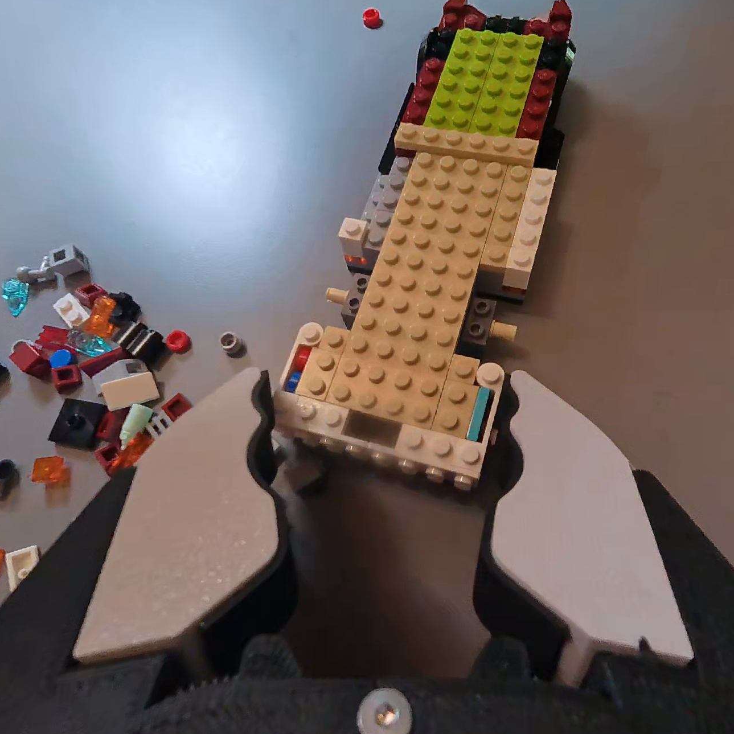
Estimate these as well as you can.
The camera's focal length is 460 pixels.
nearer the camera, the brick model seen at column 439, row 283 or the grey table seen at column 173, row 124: brick model
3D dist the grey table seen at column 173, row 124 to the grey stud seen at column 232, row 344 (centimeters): 12.4
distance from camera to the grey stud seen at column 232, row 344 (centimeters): 16.5
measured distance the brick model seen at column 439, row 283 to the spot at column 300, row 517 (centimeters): 8.4
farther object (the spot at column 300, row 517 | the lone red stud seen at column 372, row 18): lone red stud seen at column 372, row 18
